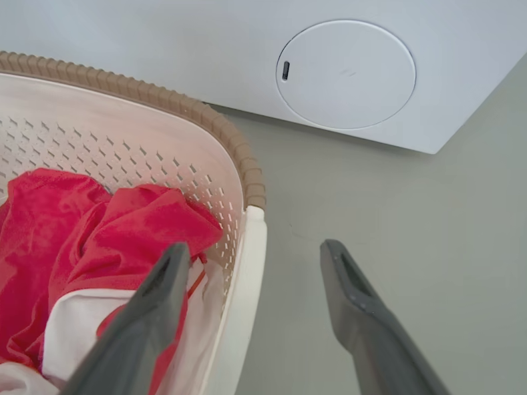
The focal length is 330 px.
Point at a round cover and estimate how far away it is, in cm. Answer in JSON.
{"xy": [346, 75], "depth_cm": 24.0}
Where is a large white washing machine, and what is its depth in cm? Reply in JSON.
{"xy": [222, 21], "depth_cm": 22.7}
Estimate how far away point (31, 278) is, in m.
0.232
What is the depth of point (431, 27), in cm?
18.9
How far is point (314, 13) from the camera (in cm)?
20.2
